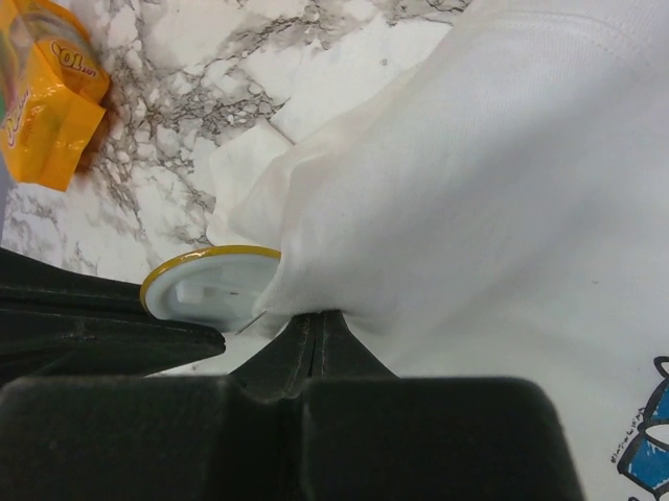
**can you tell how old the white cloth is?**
No, I can't tell the cloth's age from a photo.

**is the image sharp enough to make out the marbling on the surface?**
Yes, the grey veining on the marble-look surface is clear enough to see.

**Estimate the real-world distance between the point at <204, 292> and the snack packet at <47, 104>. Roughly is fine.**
Around 376 millimetres.

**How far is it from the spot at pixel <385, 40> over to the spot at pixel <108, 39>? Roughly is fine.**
Around 337 millimetres.

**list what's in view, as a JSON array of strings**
["orange packet", "white fabric with a blue printed design", "white dish with a yellow rim", "black gripper", "marble-look surface"]

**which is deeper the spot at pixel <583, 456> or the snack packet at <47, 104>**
The snack packet at <47, 104>.

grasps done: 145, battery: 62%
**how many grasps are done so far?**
145 grasps are done so far.

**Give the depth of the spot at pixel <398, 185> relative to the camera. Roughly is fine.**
Around 135 millimetres.

